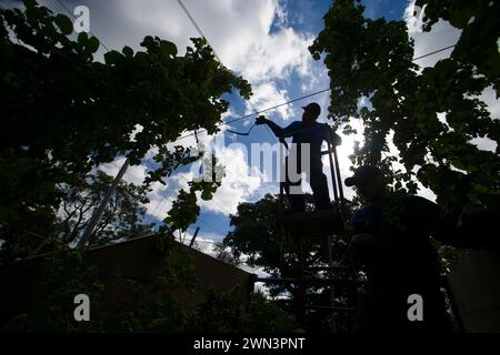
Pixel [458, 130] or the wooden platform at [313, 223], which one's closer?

pixel [458, 130]

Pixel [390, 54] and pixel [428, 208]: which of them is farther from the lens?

pixel [428, 208]

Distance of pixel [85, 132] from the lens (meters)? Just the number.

2.18

